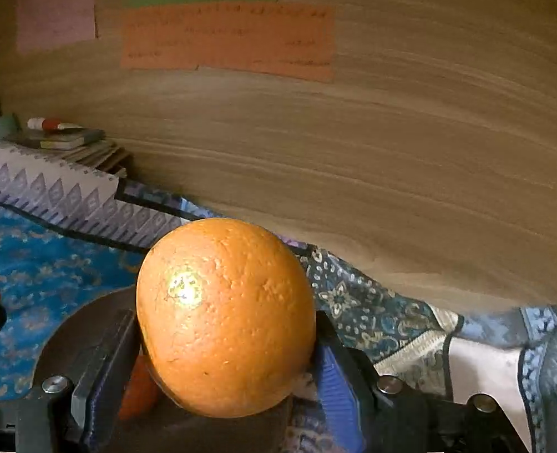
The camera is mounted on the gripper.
<question>Quick one: the spot at pixel (334,350) or the spot at pixel (277,180), which is farther out from the camera? Answer in a sentence.</question>
<answer>The spot at pixel (277,180) is deeper.</answer>
<question>Roughly how much farther back than the spot at pixel (390,408) is the spot at pixel (52,162)? Tell me briefly.</question>
<answer>174 mm farther.</answer>
<question>In this picture, how far from the camera is the spot at pixel (197,247)? Tell me briefly.</question>
<answer>Estimated at 93 mm.</answer>
<question>Camera distance of the spot at pixel (244,169)? Tell me briefly.</question>
<answer>Looks like 313 mm.</answer>
<question>Depth estimate for the spot at pixel (420,288), please. Tell me briefly.</question>
<answer>Roughly 313 mm.</answer>
<question>Tell me the distance between the spot at pixel (244,169) and the spot at pixel (390,408). Answer in a sentence.</question>
<answer>The distance is about 268 mm.</answer>
